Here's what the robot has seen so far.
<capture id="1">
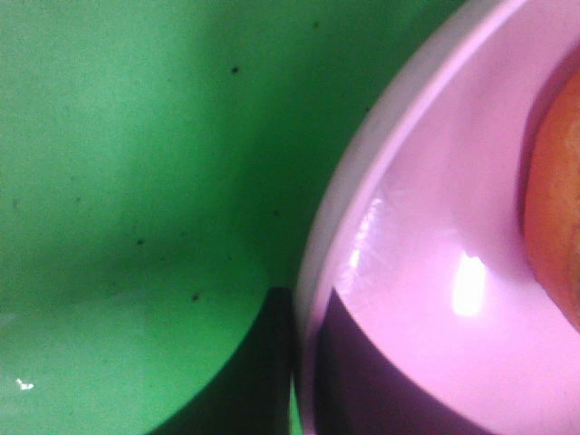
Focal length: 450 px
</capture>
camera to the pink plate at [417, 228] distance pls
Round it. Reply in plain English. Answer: Looks like 12 centimeters.
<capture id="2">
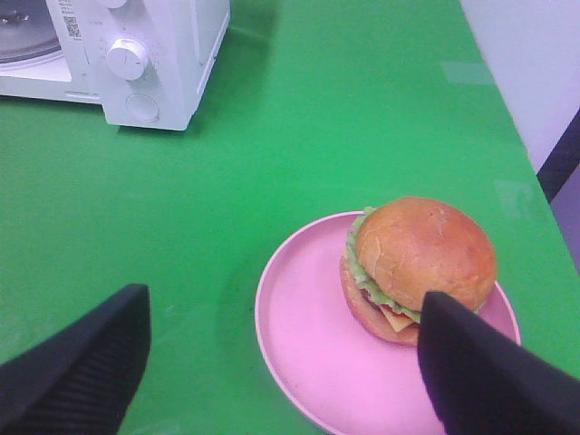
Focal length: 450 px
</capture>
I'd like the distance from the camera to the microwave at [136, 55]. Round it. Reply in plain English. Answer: It's about 43 centimeters away.
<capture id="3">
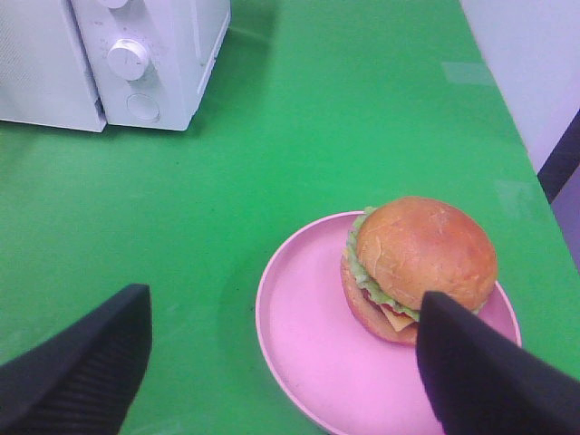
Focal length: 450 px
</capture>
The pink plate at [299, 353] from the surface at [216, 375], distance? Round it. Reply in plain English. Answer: Looks like 7 centimeters.
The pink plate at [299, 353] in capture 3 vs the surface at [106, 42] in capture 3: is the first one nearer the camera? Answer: Yes.
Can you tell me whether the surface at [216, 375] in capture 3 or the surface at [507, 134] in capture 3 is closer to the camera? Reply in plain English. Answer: The surface at [216, 375] in capture 3 is closer to the camera.
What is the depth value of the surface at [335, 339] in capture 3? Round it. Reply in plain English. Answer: Estimated at 37 centimeters.
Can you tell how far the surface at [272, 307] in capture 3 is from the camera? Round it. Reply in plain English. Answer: About 38 centimeters from the camera.
